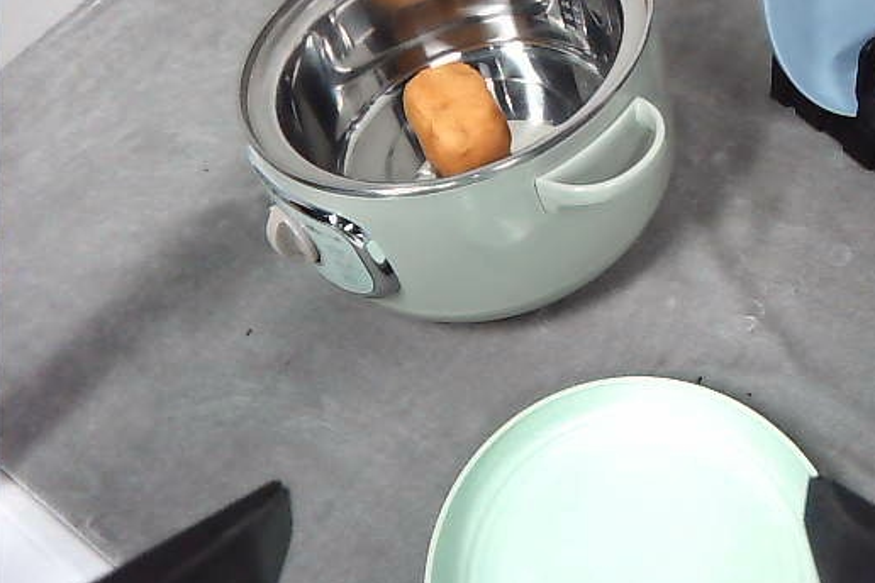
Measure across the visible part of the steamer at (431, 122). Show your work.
True span ≈ 21.9 cm
Edges: (249, 147), (662, 91)
Span in the image = √((662 − 249)² + (147 − 91)²) = 417 px
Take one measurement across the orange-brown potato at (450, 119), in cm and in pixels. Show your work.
True span ≈ 5.2 cm
Edges: (416, 136), (494, 99)
Span in the image = √((494 − 416)² + (136 − 99)²) = 86 px
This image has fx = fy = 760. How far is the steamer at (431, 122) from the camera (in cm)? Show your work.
Distance = focal length × true span / span in the image = 760 × 21.9 / 417 = 39.9 cm
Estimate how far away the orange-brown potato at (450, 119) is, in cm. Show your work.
Distance = focal length × true span / span in the image = 760 × 5.2 / 86 = 46.0 cm
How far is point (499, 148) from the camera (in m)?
0.454
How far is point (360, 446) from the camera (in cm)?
45.0
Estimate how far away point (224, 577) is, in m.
0.101
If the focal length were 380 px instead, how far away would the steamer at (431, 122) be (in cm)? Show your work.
Distance = focal length × true span / span in the image = 380 × 21.9 / 417 = 20.0 cm
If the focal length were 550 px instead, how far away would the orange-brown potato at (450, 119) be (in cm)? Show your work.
Distance = focal length × true span / span in the image = 550 × 5.2 / 86 = 33.3 cm
